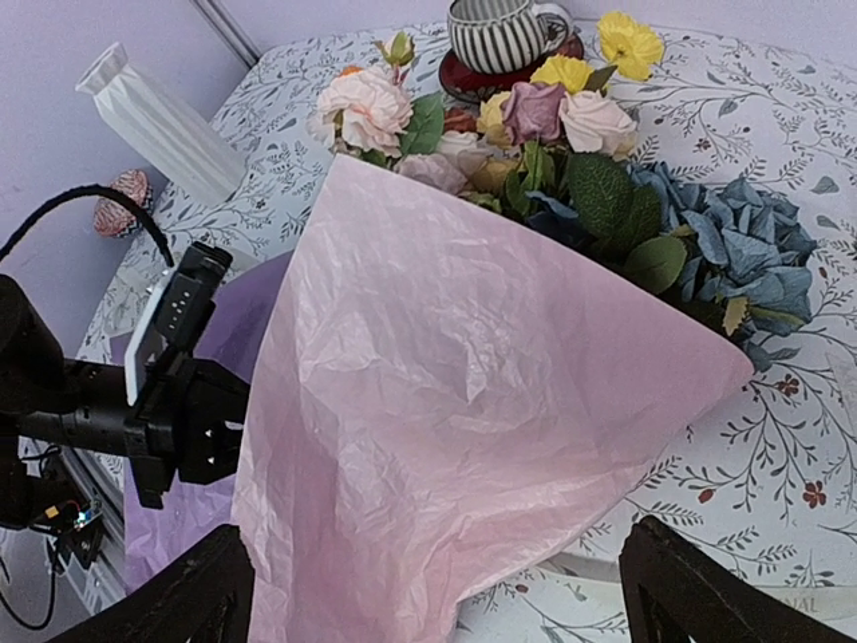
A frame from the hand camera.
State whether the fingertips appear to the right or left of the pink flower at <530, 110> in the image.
left

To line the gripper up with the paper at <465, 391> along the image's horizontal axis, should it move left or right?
right

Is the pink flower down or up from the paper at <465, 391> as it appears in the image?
up

